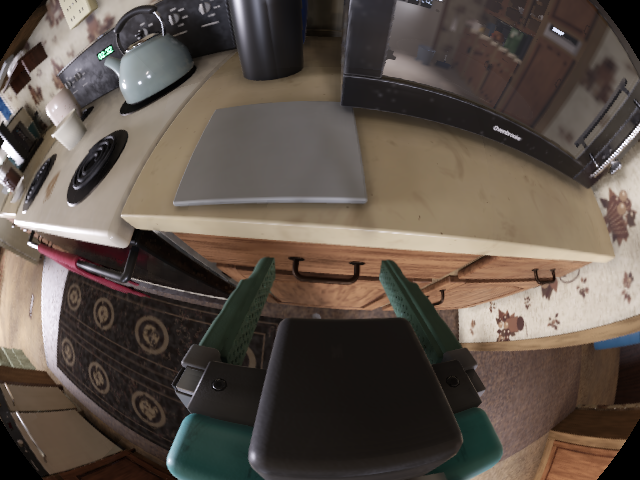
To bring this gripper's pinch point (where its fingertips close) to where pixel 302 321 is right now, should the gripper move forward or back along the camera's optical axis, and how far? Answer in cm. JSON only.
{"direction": "back", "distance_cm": 12.0}

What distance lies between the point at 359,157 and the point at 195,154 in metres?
0.191

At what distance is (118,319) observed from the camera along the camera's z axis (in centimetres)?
93.5

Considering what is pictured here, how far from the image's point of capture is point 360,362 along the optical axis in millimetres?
35

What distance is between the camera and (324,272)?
0.386 metres

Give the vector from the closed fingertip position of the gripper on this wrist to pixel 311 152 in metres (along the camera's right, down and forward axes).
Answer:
(-0.015, -0.113, 0.051)

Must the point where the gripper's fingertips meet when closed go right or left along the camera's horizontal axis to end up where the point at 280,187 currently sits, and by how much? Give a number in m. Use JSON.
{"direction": "left", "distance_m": 0.043}

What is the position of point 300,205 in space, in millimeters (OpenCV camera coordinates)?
(-18, -32, 201)

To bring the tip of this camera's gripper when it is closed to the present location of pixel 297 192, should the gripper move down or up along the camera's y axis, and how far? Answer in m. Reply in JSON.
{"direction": "up", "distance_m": 0.065}

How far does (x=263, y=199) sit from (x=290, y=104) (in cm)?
15.9

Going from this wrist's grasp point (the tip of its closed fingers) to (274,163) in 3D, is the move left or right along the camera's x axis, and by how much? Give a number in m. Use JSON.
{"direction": "left", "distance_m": 0.052}

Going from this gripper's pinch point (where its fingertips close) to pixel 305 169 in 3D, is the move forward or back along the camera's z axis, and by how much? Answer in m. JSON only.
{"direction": "forward", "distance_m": 0.042}

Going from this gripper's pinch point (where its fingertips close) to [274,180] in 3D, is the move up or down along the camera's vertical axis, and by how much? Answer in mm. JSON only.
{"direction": "up", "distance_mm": 79}

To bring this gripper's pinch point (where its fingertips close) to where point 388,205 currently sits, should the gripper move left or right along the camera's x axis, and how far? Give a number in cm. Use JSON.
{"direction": "right", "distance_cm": 5.9}

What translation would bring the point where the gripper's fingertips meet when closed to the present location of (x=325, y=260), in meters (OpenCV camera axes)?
(0.002, 0.008, 0.156)

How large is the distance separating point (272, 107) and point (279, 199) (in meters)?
0.156

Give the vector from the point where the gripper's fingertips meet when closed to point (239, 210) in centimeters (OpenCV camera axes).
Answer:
(-8.3, -5.0, 3.2)

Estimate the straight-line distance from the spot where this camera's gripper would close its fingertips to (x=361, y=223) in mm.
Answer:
55

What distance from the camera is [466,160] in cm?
23.6

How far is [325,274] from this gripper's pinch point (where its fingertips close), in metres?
0.263
